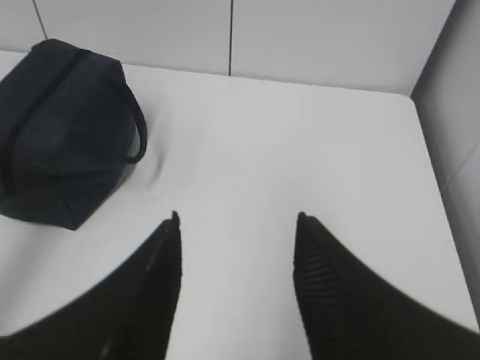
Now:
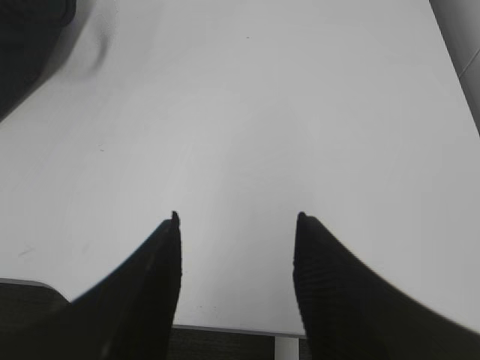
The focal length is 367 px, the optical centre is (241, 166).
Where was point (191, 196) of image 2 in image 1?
[226, 298]
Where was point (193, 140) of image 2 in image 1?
[229, 249]
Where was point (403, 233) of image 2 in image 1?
hidden
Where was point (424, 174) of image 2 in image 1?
[410, 288]
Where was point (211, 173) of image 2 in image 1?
[241, 279]
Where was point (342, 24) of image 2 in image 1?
[350, 150]
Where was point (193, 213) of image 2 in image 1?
[227, 312]
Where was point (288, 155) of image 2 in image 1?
hidden
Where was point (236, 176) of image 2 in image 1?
[261, 282]
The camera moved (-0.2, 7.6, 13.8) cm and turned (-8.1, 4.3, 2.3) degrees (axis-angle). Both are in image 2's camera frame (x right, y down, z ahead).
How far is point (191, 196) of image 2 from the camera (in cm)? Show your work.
In image 1: (226, 298)
Lens distortion: small
Corrected for the turn = (226, 298) rotated by (8.1, -4.3, -2.3) degrees = (204, 243)
Shift in y = 243 - 196 = 47 px
Pixels from centre = 243 - 166 = 77 px
Depth = (focal length * move down - pixels from centre * move ahead) / shift = (367 * 7.6 - 77 * 13.8) / 47 = (2789.2 - 1062.6) / 47 = 1726.6 / 47 = 36.7 cm
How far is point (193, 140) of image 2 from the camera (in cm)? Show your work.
In image 1: (229, 249)
Lens distortion: small
Corrected for the turn = (229, 249) rotated by (8.1, -4.3, -2.3) degrees = (204, 197)
Shift in y = 197 - 140 = 57 px
Pixels from centre = 197 - 166 = 31 px
Depth = (focal length * move down - pixels from centre * move ahead) / shift = (367 * 7.6 - 31 * 13.8) / 57 = (2789.2 - 427.8) / 57 = 2361.4 / 57 = 41.4 cm
